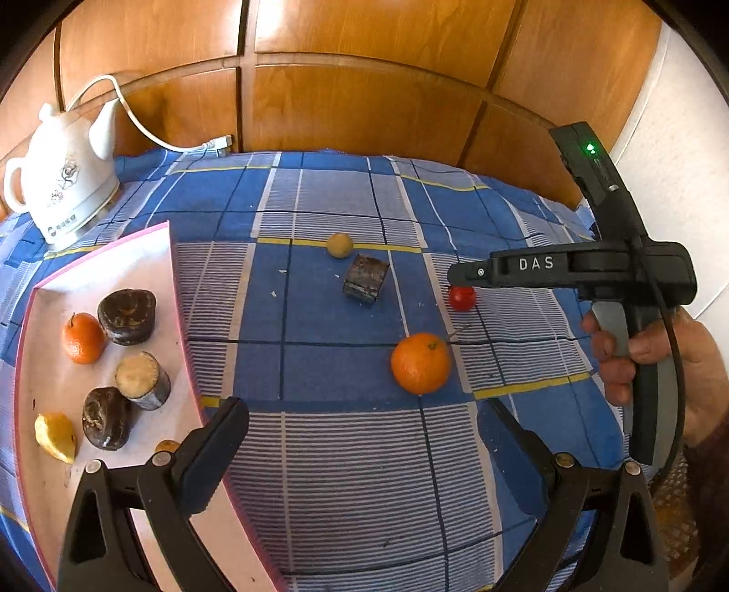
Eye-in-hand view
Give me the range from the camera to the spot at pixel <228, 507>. 12.2 cm
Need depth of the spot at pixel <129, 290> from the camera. 15.8 cm
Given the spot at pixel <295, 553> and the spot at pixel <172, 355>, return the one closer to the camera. the spot at pixel <295, 553>
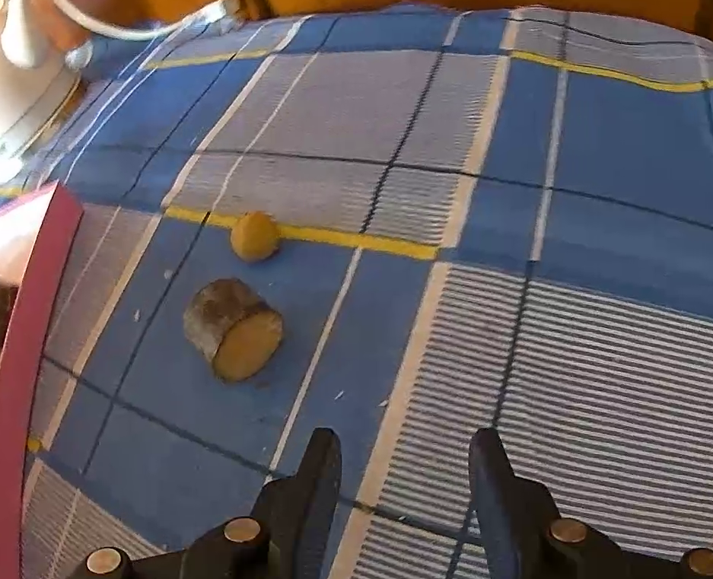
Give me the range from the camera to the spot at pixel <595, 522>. 13.2 cm
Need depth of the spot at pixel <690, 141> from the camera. 19.8 cm
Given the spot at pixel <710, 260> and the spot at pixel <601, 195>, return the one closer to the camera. the spot at pixel <710, 260>
